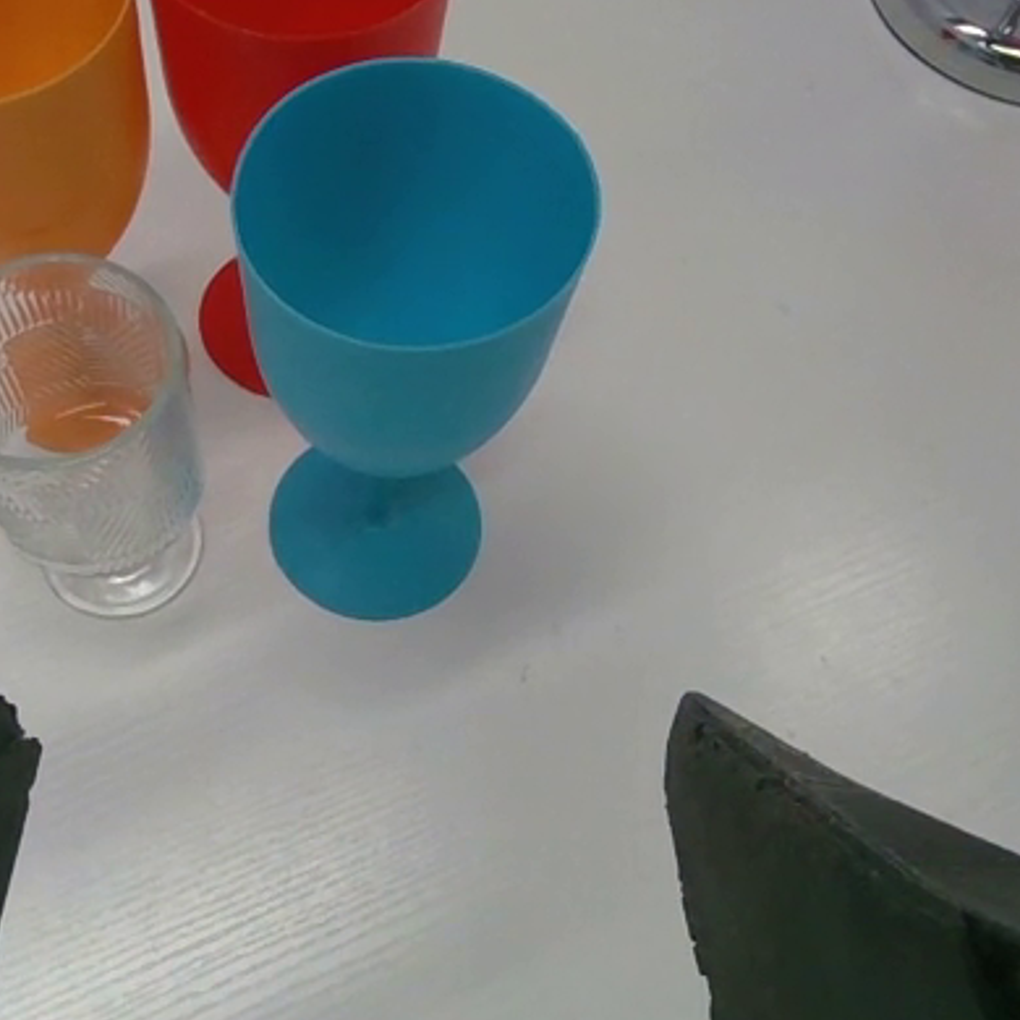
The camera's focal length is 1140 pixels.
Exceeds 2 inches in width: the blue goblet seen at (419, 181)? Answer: yep
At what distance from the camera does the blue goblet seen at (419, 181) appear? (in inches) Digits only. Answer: 12
